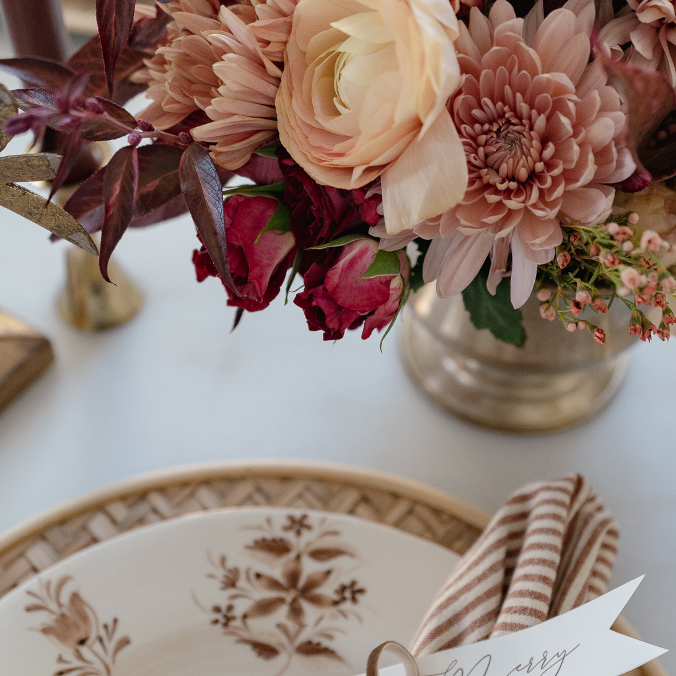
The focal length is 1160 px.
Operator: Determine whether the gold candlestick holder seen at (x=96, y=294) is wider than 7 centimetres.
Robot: No
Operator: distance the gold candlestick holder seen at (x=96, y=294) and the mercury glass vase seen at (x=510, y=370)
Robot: ~21.2 centimetres
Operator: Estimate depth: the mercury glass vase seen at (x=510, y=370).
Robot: ~52.2 centimetres
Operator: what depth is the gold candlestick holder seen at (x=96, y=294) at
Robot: ~58.0 centimetres
